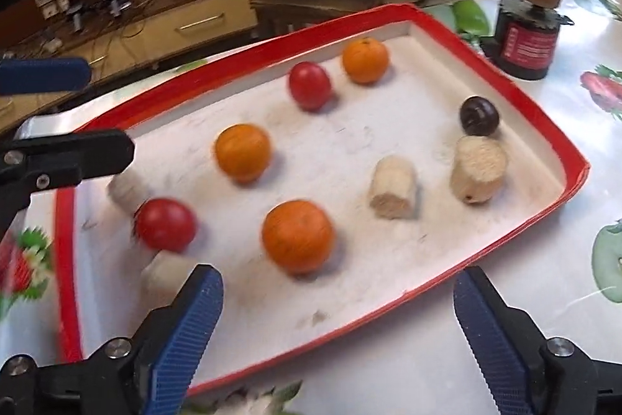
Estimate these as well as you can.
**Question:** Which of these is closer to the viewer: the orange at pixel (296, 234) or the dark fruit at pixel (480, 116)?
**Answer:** The orange is closest.

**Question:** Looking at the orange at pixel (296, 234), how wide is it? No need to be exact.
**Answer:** 4 cm wide.

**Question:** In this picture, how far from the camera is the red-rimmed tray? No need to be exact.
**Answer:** The depth is 19 cm.

